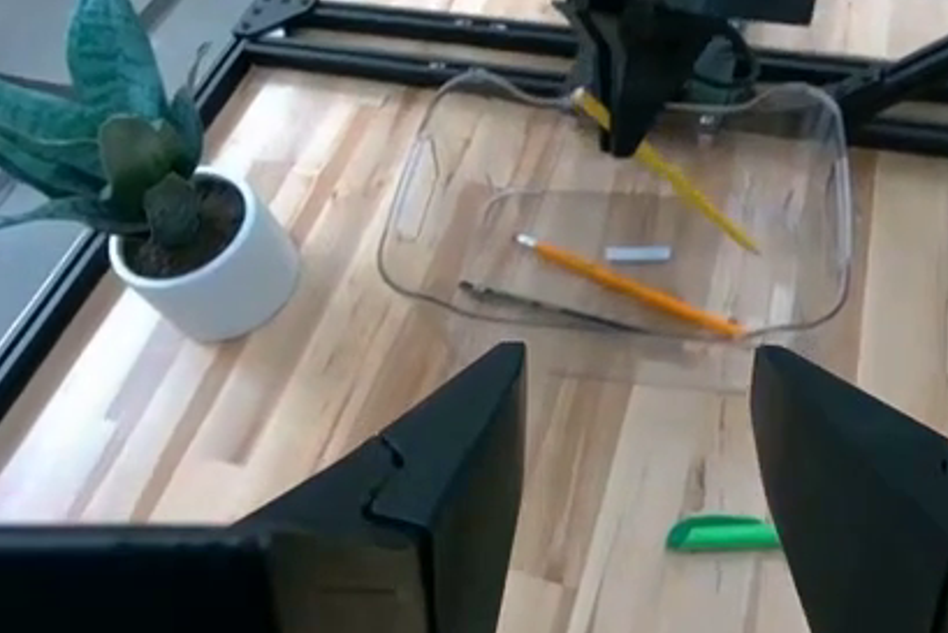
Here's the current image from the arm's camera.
(1) Horizontal alignment with the orange pencil seen at column 550, row 253 requires moving which way, left or right?
Solution: left
(2) How far past the fingertips, in the pointing direction, is the orange pencil seen at column 550, row 253?
Solution: 40 centimeters
